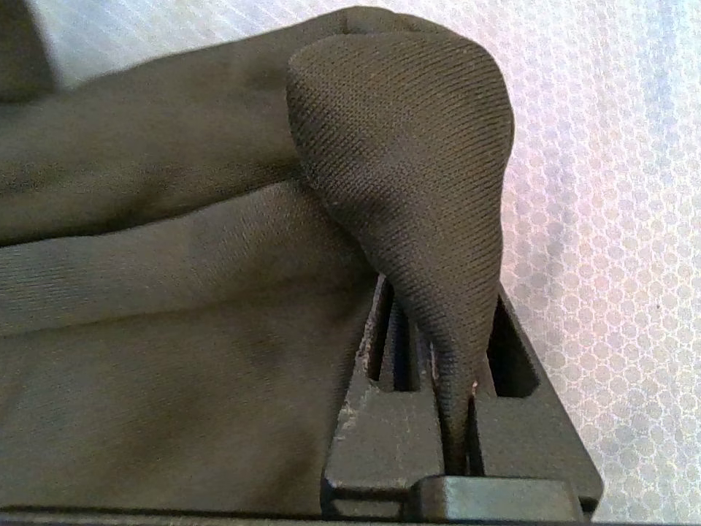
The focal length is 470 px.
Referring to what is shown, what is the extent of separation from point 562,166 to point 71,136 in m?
0.185

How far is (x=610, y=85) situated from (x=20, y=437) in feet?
0.851

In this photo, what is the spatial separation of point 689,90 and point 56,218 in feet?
0.876

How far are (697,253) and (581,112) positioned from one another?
8.0 centimetres

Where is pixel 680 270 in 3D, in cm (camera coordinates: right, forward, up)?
(13.9, 18.6, -0.3)

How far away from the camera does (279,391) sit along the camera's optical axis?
0.489 ft

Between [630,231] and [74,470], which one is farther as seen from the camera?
[630,231]

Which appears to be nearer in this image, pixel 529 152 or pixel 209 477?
pixel 209 477

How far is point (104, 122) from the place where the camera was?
0.532 feet

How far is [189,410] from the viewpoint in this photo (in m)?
0.146

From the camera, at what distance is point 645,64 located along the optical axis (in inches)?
8.21

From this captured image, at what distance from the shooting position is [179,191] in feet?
0.540

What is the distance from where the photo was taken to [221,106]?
0.165m

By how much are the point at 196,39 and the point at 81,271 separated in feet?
0.382

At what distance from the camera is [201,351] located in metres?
0.152

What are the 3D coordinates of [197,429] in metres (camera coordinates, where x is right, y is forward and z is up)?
(-0.045, 0.145, -0.050)

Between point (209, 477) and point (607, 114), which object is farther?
point (607, 114)

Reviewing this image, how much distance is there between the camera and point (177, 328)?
15.4 cm

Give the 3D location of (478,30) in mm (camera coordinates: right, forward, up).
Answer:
(59, 210, 107)

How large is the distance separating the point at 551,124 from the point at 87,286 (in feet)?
0.621

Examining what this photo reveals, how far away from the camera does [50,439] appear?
0.140 metres
